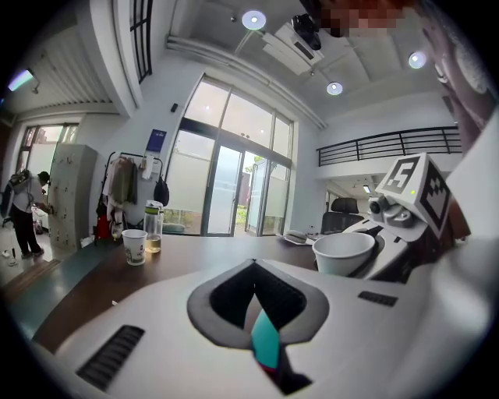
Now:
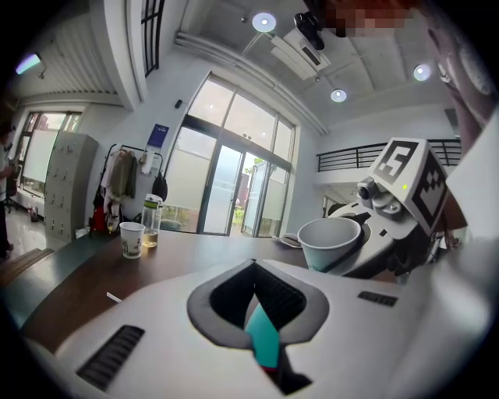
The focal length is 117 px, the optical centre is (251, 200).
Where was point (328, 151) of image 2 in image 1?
[328, 145]
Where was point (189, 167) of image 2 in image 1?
[189, 170]
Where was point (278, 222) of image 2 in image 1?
[282, 219]
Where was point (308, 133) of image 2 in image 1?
[306, 128]
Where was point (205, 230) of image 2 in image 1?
[209, 231]
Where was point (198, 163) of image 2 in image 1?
[198, 165]
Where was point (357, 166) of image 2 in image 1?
[358, 158]
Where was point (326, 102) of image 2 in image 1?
[322, 96]
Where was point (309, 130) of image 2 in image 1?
[308, 125]
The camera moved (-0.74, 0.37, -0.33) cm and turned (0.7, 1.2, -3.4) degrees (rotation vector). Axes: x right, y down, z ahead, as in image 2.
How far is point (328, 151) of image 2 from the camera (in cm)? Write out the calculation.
Same point in image 1: (328, 145)
Lens distortion: too large to triangulate
Depth ≈ 394.7 cm
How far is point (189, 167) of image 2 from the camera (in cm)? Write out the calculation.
Same point in image 1: (189, 170)
Lens distortion: too large to triangulate
Depth ≈ 238.4 cm
